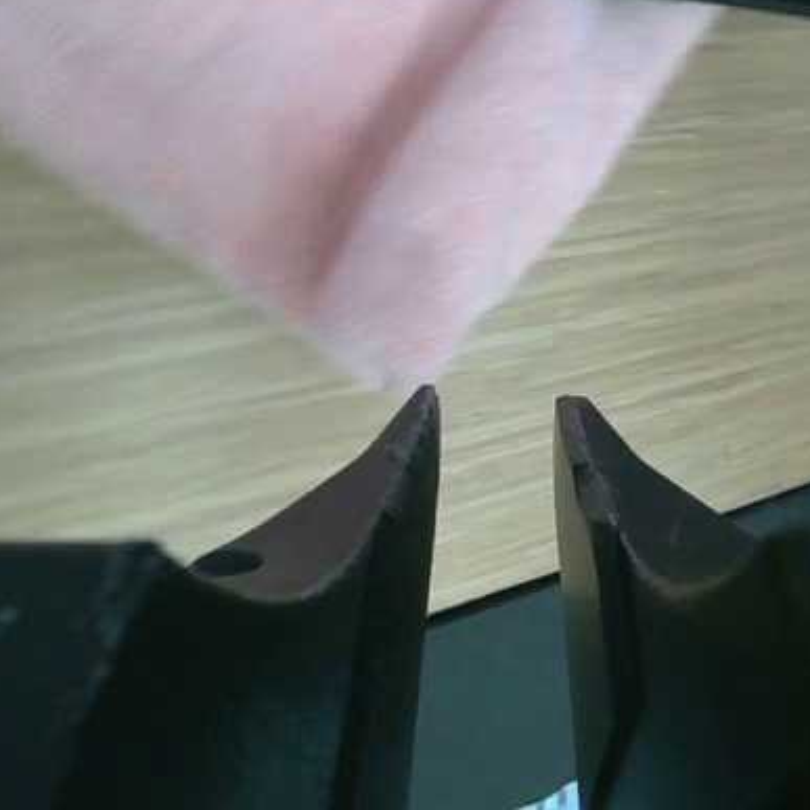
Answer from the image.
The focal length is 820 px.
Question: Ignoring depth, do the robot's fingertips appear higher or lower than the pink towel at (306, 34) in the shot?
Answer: lower

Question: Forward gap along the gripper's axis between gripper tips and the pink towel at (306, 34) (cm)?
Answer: 11.8

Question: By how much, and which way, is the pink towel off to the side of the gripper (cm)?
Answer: left 5.4

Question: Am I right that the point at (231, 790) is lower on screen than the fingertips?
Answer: yes

